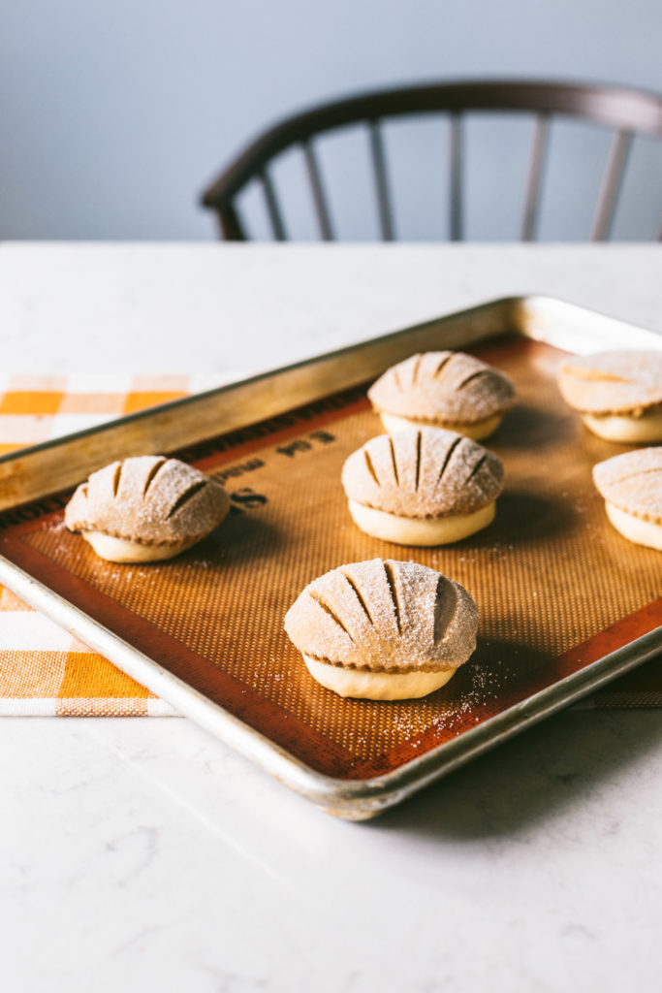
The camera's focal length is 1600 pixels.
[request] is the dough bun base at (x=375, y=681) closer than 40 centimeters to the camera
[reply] no
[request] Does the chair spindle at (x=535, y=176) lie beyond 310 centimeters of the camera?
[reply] no
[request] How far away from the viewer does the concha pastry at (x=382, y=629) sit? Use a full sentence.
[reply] From where the picture was taken, the concha pastry at (x=382, y=629) is about 72.6 centimeters away.
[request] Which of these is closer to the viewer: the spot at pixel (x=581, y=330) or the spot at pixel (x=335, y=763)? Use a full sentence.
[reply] Looking at the spot at pixel (x=581, y=330) and the spot at pixel (x=335, y=763), the camera sits closer to the spot at pixel (x=335, y=763).
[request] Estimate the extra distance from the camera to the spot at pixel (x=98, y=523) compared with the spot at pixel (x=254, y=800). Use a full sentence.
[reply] Relative to the camera, the spot at pixel (x=98, y=523) is deeper than the spot at pixel (x=254, y=800) by 14.1 centimeters.
